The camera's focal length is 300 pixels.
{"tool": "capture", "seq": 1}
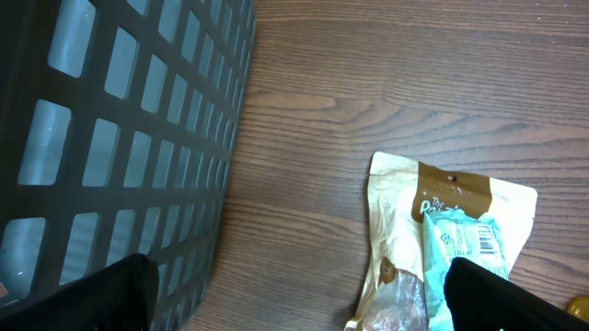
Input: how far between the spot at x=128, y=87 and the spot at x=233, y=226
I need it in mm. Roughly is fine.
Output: ~222mm
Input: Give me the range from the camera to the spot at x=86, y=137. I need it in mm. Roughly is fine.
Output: About 104mm.
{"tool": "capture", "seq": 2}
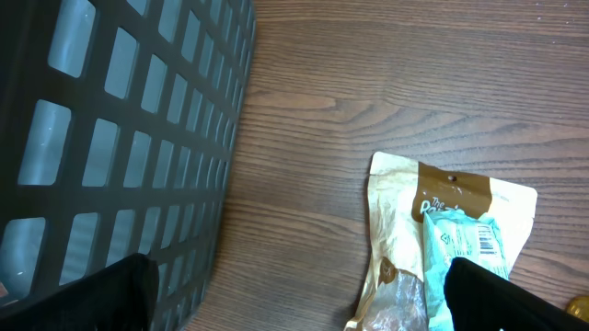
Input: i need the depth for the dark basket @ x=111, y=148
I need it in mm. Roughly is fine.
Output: The depth is 116mm.
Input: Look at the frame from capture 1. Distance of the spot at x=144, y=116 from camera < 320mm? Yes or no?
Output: yes
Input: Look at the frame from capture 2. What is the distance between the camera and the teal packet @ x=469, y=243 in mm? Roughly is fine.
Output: Close to 246mm.
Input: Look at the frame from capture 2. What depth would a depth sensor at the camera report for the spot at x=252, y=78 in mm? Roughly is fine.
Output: 334mm, roughly.
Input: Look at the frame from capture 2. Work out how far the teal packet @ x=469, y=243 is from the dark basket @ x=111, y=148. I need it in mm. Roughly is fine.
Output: About 262mm.
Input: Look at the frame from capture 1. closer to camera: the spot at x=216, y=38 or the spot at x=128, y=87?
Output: Should be the spot at x=128, y=87.
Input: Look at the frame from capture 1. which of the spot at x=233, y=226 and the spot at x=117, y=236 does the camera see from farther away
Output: The spot at x=233, y=226, I'd say.
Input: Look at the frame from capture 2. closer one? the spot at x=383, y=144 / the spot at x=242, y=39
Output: The spot at x=242, y=39 is nearer.
